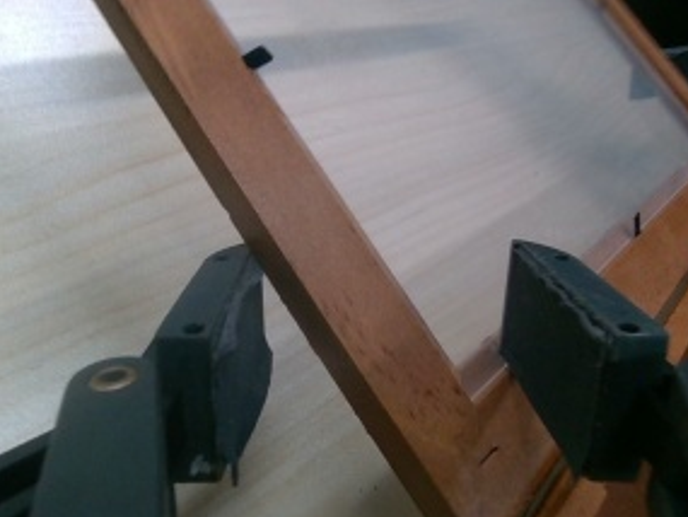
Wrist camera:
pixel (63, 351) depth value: 122 mm.
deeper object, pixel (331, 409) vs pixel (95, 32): Pixel (95, 32).
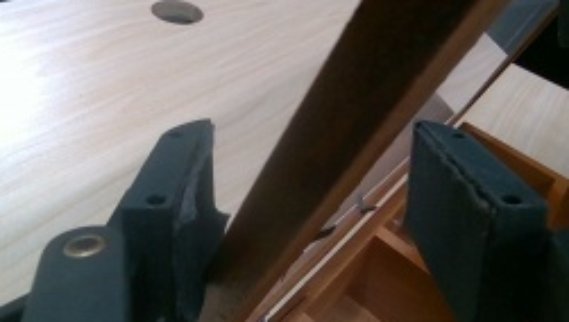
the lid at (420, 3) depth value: 47 mm.
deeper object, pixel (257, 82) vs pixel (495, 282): Pixel (257, 82).
